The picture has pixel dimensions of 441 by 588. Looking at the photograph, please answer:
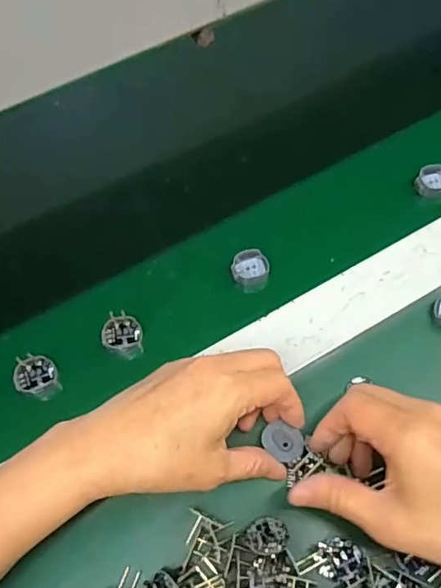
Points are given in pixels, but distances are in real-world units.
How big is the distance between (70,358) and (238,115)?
2.219ft

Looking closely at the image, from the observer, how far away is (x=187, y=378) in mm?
305

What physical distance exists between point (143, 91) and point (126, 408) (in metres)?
0.70

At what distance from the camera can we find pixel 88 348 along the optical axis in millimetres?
403

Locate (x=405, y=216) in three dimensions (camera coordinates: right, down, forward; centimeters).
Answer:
(16.3, -6.8, 45.9)

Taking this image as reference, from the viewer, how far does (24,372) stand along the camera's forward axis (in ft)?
1.27

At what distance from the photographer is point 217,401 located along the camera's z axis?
29.2 centimetres

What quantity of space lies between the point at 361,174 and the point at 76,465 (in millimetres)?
325

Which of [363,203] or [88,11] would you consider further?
[363,203]

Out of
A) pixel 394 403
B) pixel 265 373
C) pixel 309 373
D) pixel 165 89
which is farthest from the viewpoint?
pixel 165 89

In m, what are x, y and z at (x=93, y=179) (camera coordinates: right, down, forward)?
(-0.211, -0.191, 0.906)

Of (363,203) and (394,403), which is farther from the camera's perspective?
(363,203)

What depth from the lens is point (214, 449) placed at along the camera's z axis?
0.30 metres

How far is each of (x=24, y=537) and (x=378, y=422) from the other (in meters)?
0.19

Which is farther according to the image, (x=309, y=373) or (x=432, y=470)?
(x=309, y=373)

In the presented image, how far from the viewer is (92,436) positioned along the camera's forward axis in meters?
0.29

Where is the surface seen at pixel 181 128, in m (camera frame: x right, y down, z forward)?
(-0.066, -0.286, 0.932)

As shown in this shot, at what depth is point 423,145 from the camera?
466 mm

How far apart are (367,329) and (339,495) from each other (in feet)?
0.46

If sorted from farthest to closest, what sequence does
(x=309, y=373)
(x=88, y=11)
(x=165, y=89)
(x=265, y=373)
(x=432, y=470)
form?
(x=165, y=89) → (x=309, y=373) → (x=265, y=373) → (x=432, y=470) → (x=88, y=11)

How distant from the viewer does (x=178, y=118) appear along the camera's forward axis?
922 millimetres

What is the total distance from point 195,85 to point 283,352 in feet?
2.17

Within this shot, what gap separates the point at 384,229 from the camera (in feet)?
1.50
